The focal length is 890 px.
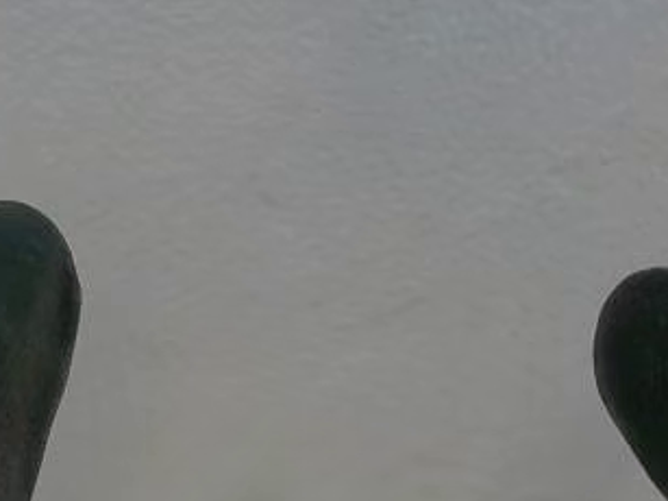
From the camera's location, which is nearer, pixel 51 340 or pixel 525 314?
pixel 51 340

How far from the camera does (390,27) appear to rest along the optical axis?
28.4cm

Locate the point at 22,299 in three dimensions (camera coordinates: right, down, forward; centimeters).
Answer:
(-2.9, 0.5, 8.2)

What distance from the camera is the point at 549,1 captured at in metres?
0.291

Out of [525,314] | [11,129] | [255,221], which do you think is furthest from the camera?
[525,314]

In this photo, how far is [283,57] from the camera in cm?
28.2

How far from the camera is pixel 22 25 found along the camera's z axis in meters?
0.256

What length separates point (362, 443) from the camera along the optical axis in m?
0.417

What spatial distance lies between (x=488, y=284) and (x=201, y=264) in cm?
11.9

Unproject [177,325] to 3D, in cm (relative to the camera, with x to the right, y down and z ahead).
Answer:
(-6.1, 2.9, 34.5)

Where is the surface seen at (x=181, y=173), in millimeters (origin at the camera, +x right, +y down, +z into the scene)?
(-52, -27, 301)

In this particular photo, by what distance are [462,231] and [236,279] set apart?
0.089m

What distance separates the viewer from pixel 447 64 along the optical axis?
0.297 m

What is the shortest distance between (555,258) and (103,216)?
0.181 meters

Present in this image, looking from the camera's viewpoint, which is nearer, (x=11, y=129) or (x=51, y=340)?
(x=51, y=340)

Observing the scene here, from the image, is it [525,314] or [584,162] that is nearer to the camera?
[584,162]

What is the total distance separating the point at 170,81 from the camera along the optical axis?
278 millimetres

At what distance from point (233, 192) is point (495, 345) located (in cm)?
14.8

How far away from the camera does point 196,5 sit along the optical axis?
0.265 m

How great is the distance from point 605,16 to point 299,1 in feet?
0.343

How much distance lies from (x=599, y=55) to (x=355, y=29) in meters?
0.088

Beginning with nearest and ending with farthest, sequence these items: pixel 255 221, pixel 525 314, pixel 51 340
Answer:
pixel 51 340 < pixel 255 221 < pixel 525 314

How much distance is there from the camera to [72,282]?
101 mm
